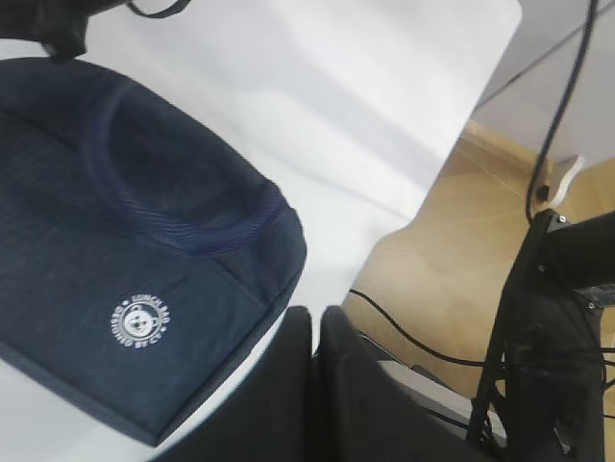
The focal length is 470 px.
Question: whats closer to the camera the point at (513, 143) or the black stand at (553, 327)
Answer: The black stand at (553, 327)

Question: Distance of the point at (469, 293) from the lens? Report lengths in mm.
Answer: 1372 mm

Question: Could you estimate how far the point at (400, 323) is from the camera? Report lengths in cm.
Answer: 128.2 cm

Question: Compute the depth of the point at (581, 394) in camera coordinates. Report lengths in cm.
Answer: 53.4 cm

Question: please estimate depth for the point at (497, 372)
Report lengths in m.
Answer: 0.557 m

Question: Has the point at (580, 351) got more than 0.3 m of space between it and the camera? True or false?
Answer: True

